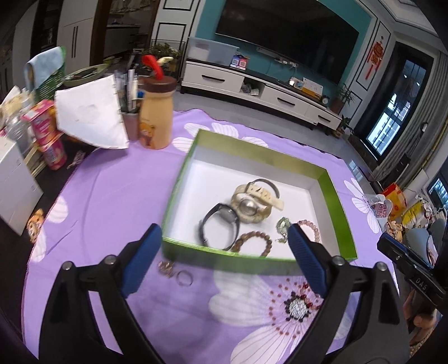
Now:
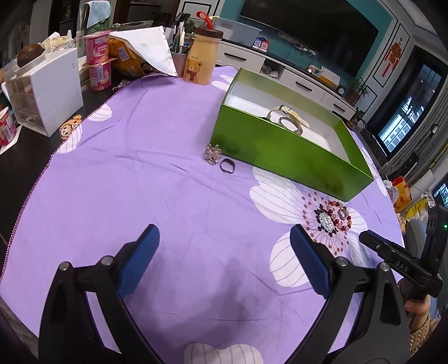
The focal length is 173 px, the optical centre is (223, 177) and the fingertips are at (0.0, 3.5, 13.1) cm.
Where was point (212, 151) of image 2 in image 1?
[165, 269]
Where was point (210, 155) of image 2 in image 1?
[165, 271]
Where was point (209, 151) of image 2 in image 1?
[162, 268]
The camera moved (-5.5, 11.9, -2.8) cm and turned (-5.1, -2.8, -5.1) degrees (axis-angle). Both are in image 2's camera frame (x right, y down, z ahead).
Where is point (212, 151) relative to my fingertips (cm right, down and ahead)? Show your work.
In image 1: (165, 269)
Lens distortion: too large to triangulate
Depth ~ 21.7 cm
Right of the camera = (x - centre x) * depth / focal length = (212 - 223) * 21.7 / 173 = -1.4 cm
Down from the camera = (y - centre y) * depth / focal length = (151 - 177) * 21.7 / 173 = -3.3 cm
Offset = (right, down, depth) - fingertips = (-1.4, -3.3, 21.7) - (0.0, 3.5, 13.1) = (-1.4, -6.8, 8.6) cm
Between the fingers? no
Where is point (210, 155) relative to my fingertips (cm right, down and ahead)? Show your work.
In image 1: (165, 271)
Lens distortion: too large to triangulate
Depth ~ 21.9 cm
Right of the camera = (x - centre x) * depth / focal length = (210 - 223) * 21.9 / 173 = -1.6 cm
Down from the camera = (y - centre y) * depth / focal length = (155 - 177) * 21.9 / 173 = -2.8 cm
Offset = (right, down, depth) - fingertips = (-1.6, -2.8, 21.9) - (0.0, 3.5, 13.1) = (-1.6, -6.3, 8.8) cm
Between the fingers? no
